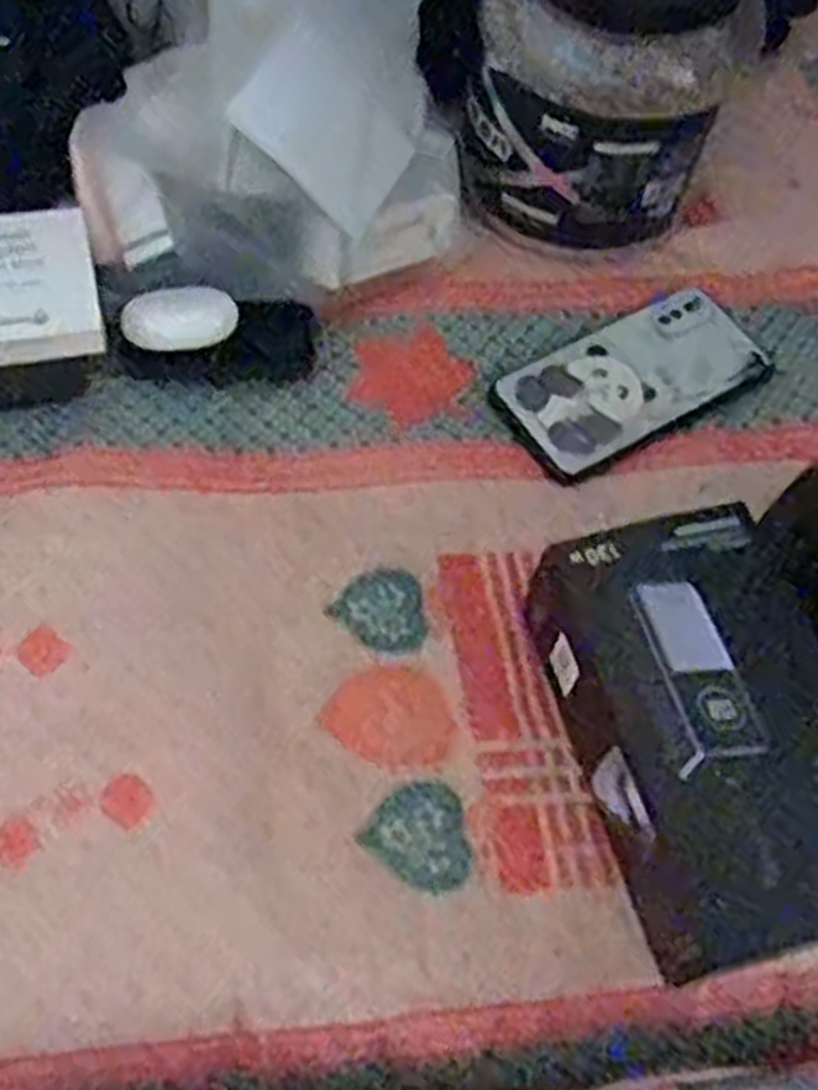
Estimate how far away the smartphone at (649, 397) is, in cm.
62.6
